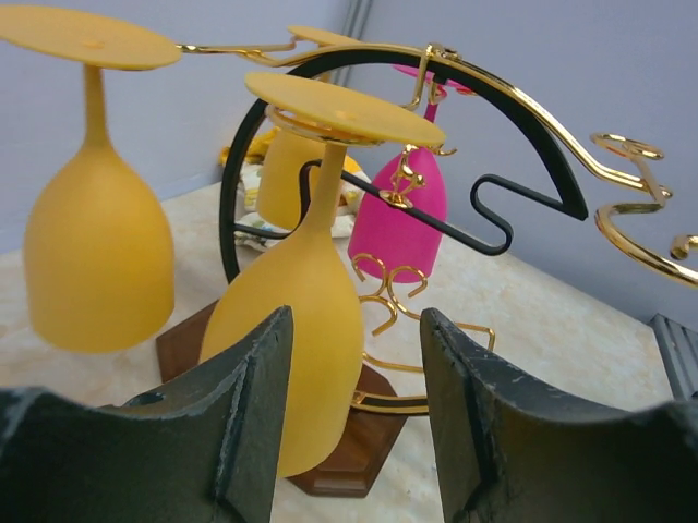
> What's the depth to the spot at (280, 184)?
40.3 centimeters
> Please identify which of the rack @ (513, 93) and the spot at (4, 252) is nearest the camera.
the rack @ (513, 93)
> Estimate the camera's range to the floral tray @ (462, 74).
I can't spot any floral tray.
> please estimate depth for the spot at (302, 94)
15.6 centimeters
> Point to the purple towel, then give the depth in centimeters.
I don't see a purple towel.
